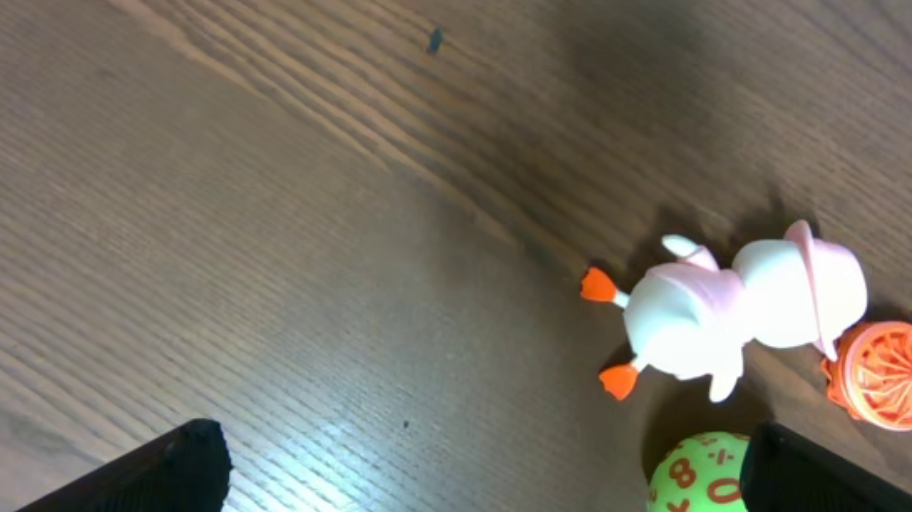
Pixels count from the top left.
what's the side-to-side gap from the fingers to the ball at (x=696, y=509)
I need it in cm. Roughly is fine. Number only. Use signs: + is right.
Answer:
9
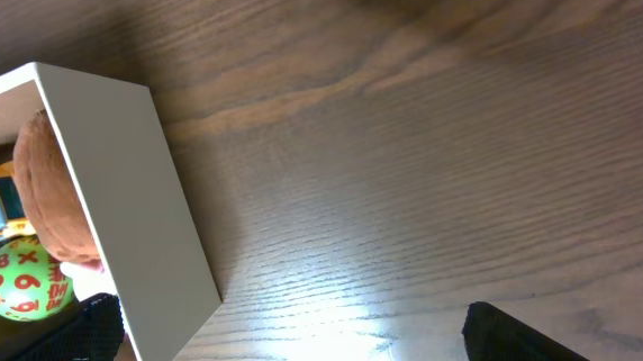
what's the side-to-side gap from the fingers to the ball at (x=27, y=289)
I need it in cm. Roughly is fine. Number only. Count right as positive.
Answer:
-20
